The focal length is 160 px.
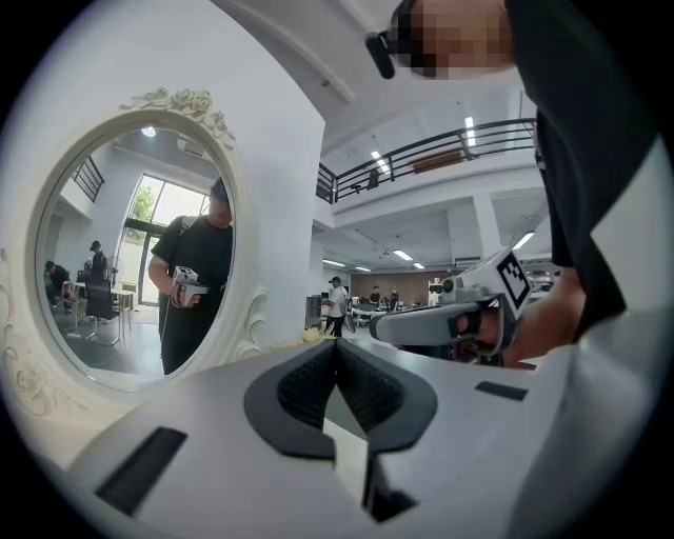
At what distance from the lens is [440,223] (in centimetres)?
276.8

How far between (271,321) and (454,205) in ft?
8.333

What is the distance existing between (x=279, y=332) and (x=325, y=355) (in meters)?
0.373

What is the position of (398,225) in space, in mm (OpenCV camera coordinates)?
(1336, -881, 3202)

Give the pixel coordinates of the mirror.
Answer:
(125, 253)

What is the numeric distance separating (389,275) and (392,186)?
342.9 centimetres

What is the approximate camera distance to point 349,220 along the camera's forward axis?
9.424ft

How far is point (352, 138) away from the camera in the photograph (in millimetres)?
3156

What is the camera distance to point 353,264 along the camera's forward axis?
5035mm

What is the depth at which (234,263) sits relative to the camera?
1.024 feet

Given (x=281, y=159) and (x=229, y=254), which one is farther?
(x=281, y=159)

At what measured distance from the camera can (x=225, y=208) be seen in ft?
1.019

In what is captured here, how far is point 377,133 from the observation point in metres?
2.999

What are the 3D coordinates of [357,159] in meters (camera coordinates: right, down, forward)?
(0.542, -2.713, 3.533)

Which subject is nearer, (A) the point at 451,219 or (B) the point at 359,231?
(A) the point at 451,219

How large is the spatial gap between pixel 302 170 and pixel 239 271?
0.440 m

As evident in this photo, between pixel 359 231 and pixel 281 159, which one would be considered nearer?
pixel 281 159

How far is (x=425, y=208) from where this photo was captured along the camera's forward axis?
6.733 ft
